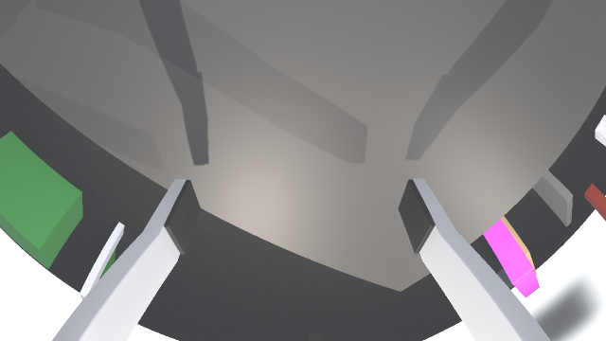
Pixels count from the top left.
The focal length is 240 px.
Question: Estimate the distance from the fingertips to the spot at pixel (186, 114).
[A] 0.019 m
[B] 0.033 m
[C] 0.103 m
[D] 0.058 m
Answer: D

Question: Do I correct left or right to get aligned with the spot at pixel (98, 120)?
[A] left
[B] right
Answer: A

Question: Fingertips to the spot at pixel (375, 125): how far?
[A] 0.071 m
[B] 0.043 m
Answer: B

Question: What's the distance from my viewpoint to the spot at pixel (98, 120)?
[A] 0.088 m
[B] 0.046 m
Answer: A

